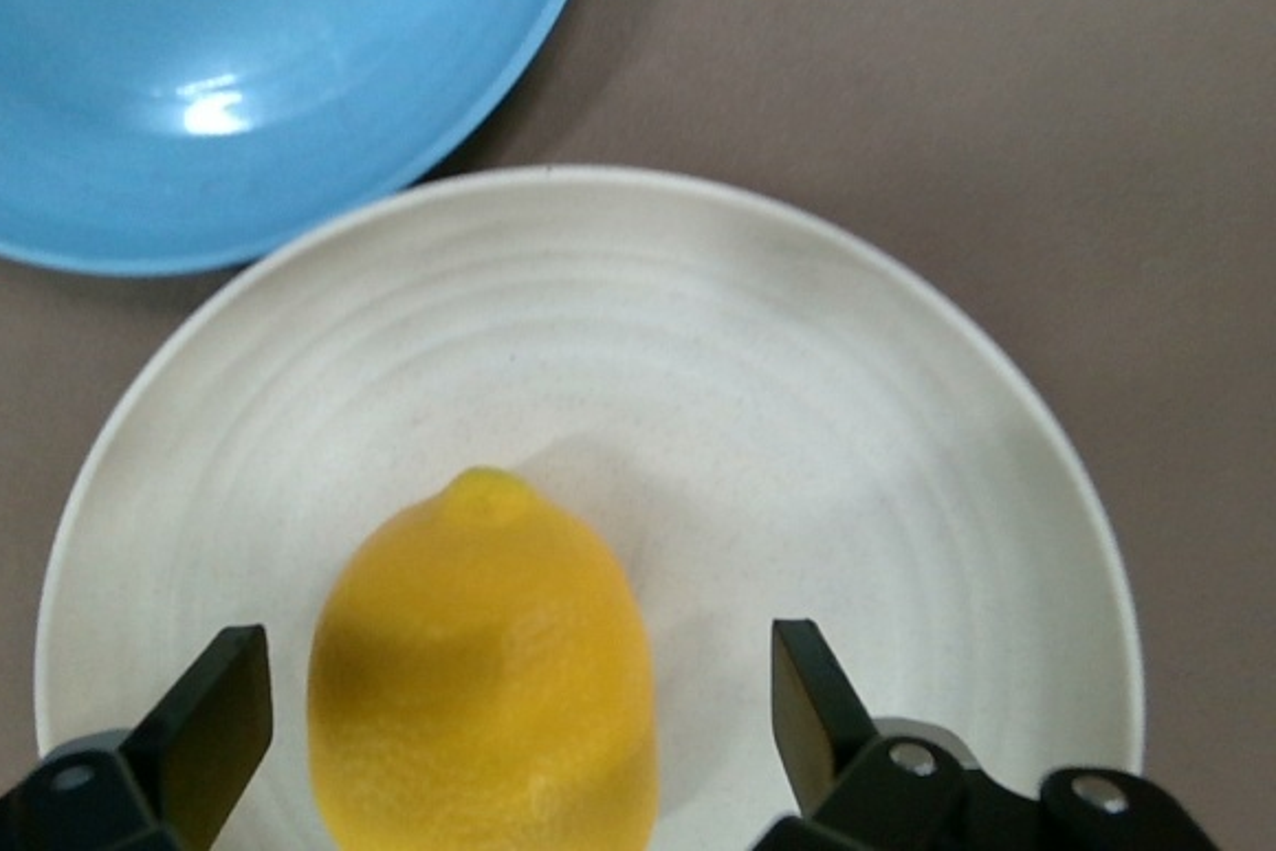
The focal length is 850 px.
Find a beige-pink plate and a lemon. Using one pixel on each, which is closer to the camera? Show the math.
Beige-pink plate: at (793, 368), depth ≈ 17.2 cm
Lemon: at (485, 689), depth ≈ 13.6 cm
Compare the depths: 13.6 < 17.2
Closer: lemon
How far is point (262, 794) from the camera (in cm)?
18.6
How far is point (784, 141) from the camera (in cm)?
18.6
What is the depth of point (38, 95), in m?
0.18
